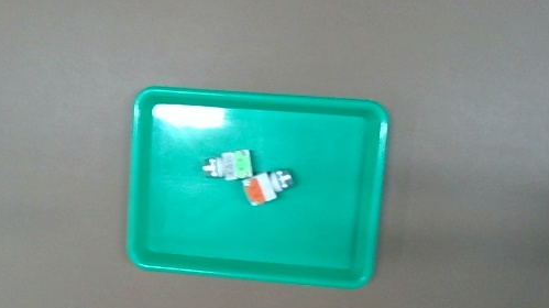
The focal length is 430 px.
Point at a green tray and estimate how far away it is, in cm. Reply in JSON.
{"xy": [175, 230], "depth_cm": 60.7}
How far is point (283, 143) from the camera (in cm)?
58.4
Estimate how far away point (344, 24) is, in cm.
56.4
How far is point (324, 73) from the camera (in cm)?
57.2
